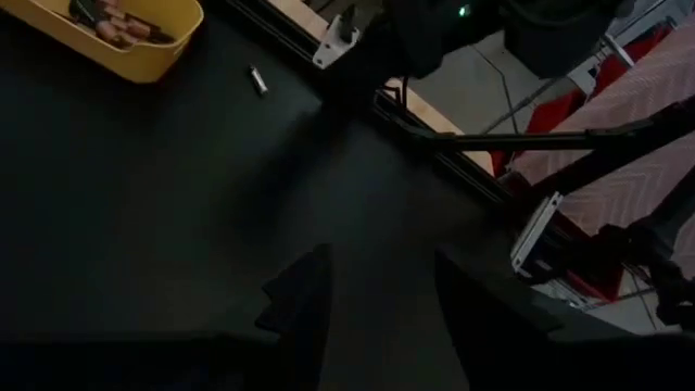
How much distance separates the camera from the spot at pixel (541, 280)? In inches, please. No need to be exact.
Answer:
about 28 in
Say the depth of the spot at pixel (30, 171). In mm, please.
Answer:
about 250 mm
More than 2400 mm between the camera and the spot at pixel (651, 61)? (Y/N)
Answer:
N
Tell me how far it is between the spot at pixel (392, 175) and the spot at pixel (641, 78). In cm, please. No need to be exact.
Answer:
about 113 cm
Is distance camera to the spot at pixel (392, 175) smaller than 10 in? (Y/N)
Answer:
N
